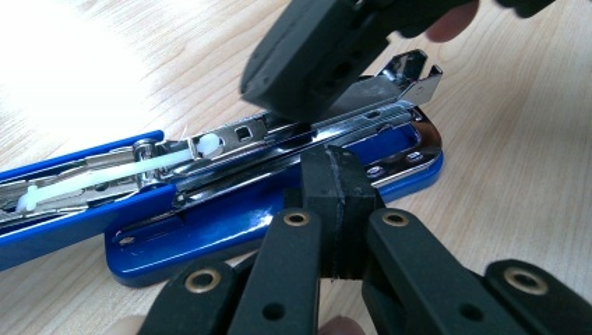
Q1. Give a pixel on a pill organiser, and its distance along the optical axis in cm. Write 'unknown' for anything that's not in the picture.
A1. unknown

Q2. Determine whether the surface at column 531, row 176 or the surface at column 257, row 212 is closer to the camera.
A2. surface at column 257, row 212

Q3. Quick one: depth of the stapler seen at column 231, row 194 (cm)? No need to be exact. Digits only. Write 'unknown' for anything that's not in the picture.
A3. 10

